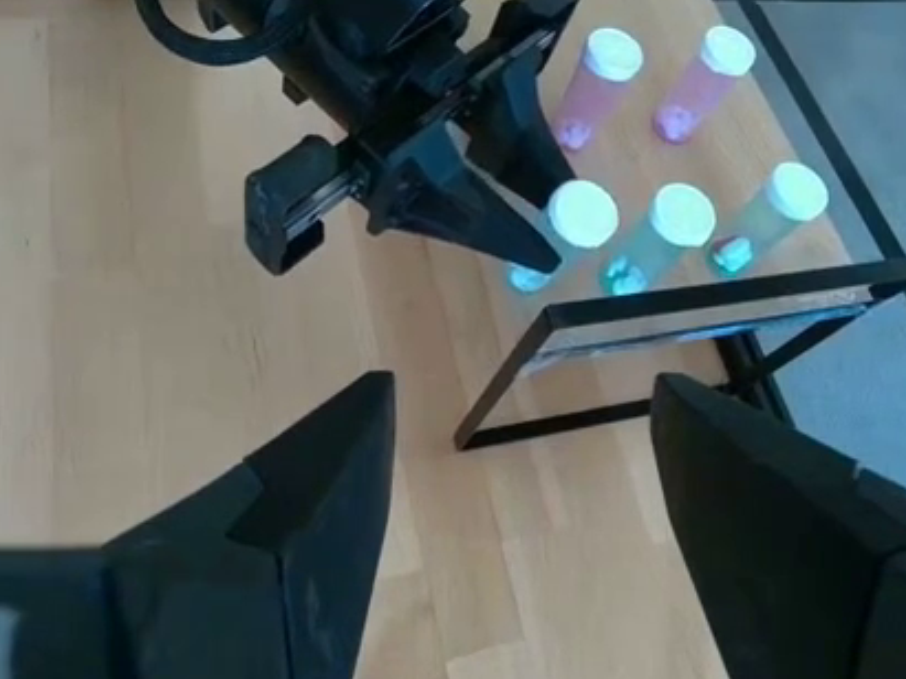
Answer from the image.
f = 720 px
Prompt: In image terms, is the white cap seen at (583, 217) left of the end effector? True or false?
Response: false

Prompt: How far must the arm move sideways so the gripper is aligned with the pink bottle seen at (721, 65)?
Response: right by 12.0 centimeters

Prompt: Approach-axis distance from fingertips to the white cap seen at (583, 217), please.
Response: 17.5 centimeters

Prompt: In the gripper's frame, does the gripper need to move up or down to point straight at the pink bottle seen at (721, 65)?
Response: up

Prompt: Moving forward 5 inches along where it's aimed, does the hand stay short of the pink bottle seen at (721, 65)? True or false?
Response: true

